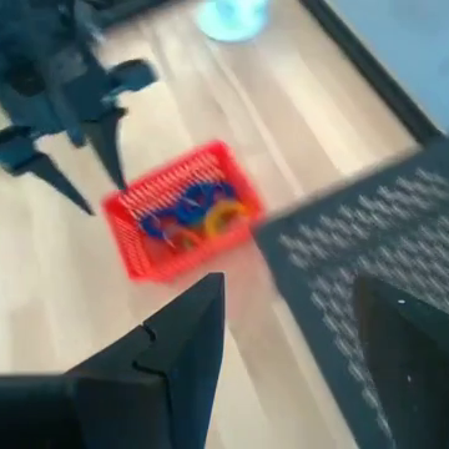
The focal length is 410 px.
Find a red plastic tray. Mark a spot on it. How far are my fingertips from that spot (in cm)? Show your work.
Where the fingertips would meet: pixel (295, 291), depth ≈ 10.9 cm
Red plastic tray: pixel (210, 164), depth ≈ 46.7 cm
Forward = object depth − fingertip depth = 46.7 − 10.9 = 35.8 cm
Right of the fingertips ≈ -6.4 cm
Down from the fingertips ≈ -8.6 cm
Distance = √(forward² + right² + down²) = √(35.8² + (-6.4)² + (-8.6)²) = 37.4 cm
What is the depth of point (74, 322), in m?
0.45
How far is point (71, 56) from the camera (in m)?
0.28
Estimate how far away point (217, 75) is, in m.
0.58
